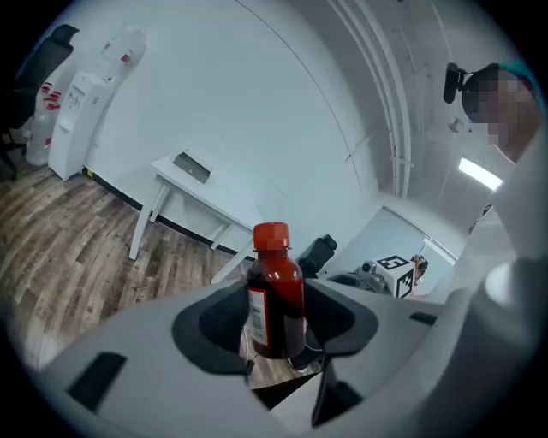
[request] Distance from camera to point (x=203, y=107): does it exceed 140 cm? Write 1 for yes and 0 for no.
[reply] 0
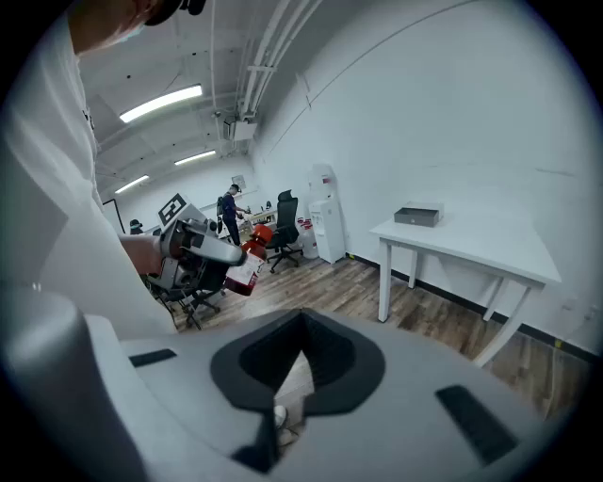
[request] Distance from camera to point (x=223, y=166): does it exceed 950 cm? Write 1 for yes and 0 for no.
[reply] 0
